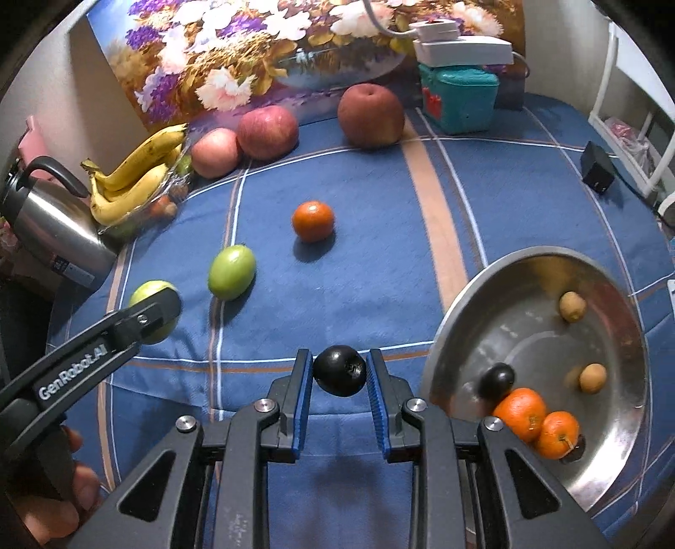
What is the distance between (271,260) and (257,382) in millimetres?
109

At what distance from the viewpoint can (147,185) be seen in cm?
24.9

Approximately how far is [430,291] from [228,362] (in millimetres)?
176

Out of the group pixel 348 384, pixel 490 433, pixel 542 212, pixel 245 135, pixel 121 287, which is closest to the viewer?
pixel 490 433

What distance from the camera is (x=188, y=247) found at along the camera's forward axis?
266 mm

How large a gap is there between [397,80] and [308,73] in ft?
0.380

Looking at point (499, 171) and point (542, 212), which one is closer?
point (542, 212)

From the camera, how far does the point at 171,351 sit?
220 millimetres

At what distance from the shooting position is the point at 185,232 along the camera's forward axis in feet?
0.907

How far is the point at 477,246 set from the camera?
193 millimetres

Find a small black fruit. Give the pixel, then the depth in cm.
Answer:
[340, 370], 10.7 cm

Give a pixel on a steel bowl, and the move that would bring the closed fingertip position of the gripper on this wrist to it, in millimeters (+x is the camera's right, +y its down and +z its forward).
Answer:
[456,304], offset (75, -27, 22)

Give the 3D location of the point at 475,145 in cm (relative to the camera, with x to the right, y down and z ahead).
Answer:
(16.2, -16.9, 23.5)

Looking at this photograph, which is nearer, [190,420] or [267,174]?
[190,420]

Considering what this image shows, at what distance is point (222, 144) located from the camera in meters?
0.264

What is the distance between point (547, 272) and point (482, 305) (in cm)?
7.0

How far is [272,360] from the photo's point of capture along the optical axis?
7.72 inches

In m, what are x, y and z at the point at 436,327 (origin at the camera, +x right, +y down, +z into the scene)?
(0.074, 0.027, 0.179)

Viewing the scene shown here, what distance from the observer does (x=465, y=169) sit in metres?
0.224

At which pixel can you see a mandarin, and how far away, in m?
(312,221), 0.204 m
